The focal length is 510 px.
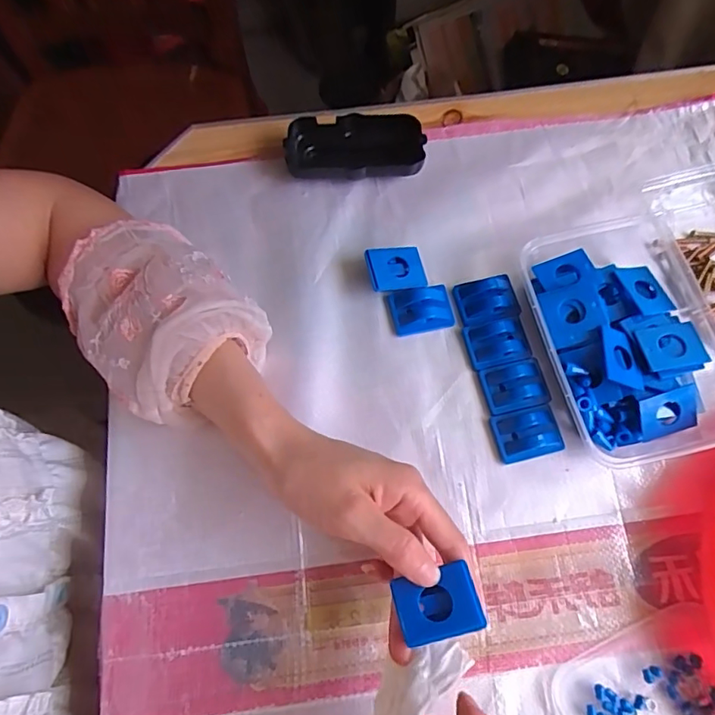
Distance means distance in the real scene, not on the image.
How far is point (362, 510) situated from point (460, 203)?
270mm

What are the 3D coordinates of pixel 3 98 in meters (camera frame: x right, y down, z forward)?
(-0.940, -0.686, 1.342)

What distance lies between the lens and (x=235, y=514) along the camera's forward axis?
34.5cm

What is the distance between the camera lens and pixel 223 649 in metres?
0.32

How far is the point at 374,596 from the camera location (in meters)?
0.33

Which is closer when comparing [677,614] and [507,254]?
[677,614]

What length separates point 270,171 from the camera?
433 millimetres

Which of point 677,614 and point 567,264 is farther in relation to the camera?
point 567,264

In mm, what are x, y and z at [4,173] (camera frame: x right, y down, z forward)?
(-239, -125, 343)

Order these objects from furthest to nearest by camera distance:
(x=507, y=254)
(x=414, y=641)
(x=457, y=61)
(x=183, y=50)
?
(x=457, y=61)
(x=183, y=50)
(x=507, y=254)
(x=414, y=641)

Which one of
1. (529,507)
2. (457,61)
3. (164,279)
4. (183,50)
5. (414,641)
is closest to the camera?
(414,641)

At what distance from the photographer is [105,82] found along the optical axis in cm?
86.8

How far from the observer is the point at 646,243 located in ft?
1.35

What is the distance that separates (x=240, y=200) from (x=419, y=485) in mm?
285

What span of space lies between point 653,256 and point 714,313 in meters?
0.06

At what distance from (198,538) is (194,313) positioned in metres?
0.15

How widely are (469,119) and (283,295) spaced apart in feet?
0.76

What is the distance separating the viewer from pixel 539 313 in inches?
13.81

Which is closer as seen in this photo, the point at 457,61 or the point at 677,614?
the point at 677,614

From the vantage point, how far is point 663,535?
0.34 meters

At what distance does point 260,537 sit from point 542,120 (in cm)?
40.9

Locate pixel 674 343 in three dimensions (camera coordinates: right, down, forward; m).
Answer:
(0.217, -0.010, 0.356)

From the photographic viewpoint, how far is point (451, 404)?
37.1 centimetres
